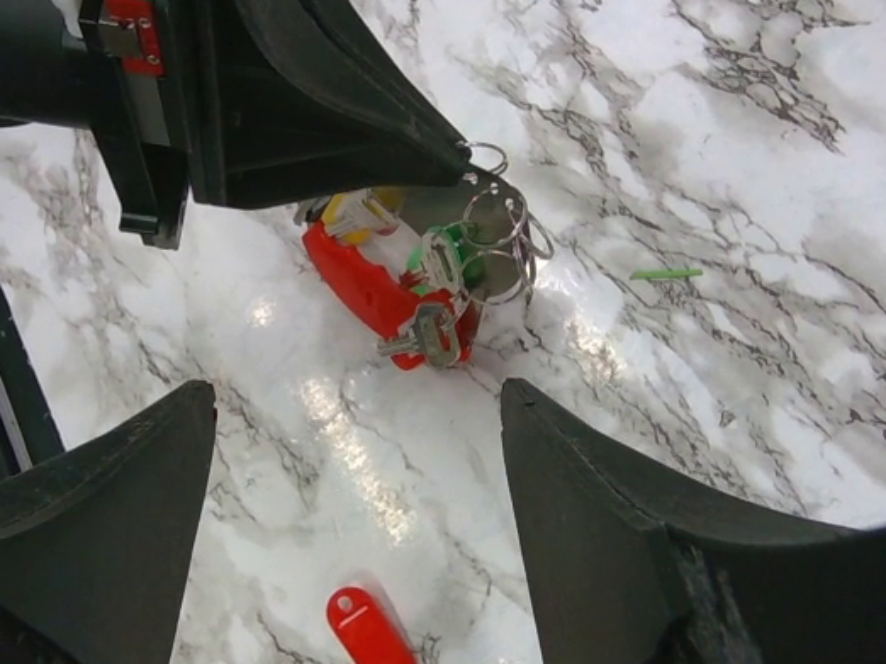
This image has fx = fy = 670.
Of the red tag near (x=360, y=622) and the silver key near (x=431, y=337), the fingers are closer to the silver key.
